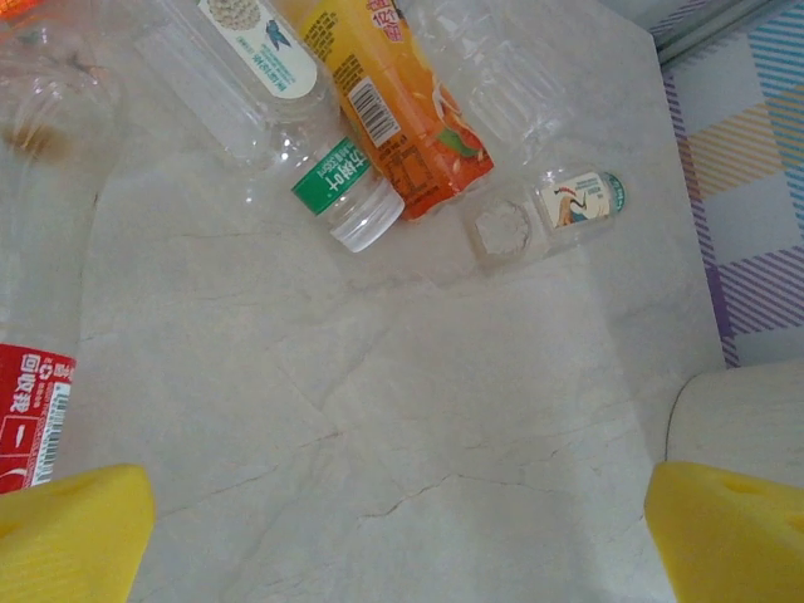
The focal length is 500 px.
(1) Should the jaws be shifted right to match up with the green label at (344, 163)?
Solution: nope
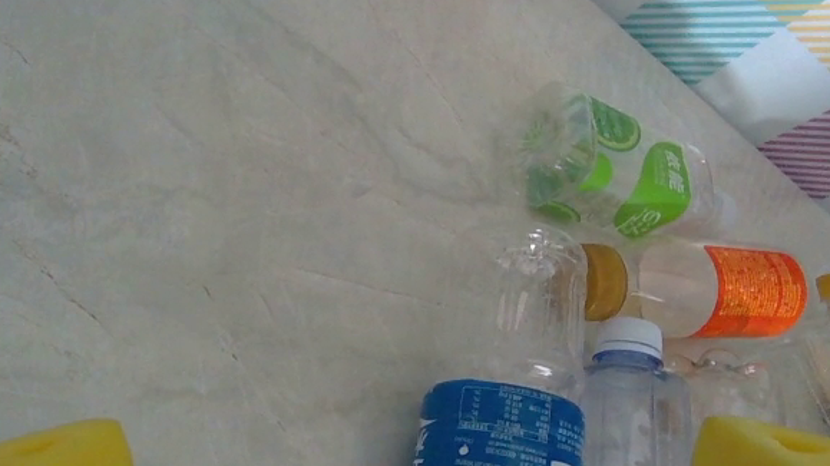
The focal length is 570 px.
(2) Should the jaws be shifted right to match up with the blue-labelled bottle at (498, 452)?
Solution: yep
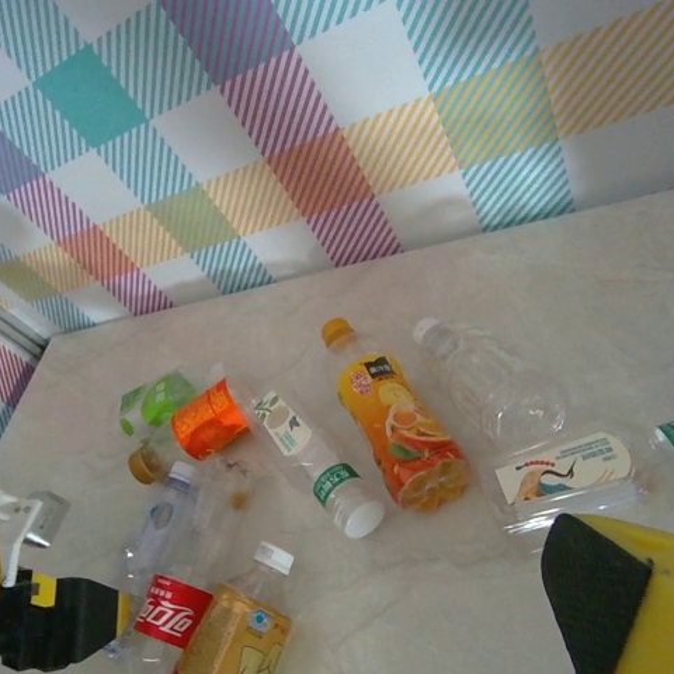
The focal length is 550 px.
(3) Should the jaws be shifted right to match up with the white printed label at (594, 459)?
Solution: yep
